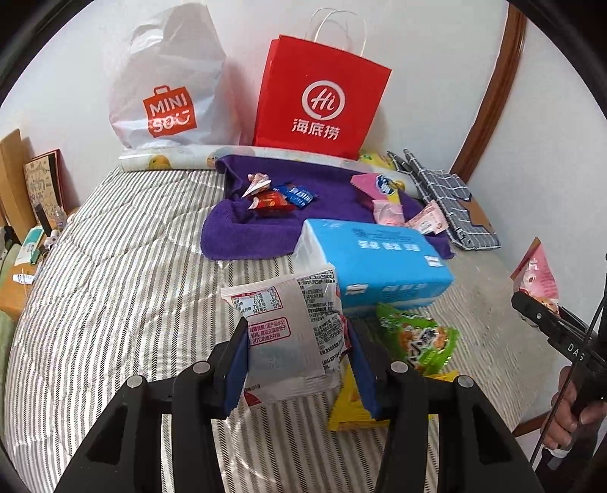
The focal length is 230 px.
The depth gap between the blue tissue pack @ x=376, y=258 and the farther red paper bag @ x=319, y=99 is 17 cm.
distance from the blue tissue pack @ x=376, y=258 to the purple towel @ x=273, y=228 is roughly 10 cm
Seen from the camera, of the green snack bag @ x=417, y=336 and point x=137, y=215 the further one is point x=137, y=215.
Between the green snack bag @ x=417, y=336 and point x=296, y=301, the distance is 12 cm.
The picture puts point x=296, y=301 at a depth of 11 cm.
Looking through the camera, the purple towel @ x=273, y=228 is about 23 cm away.
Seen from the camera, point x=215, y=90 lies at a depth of 29 cm.
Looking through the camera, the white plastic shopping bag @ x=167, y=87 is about 25 cm away.
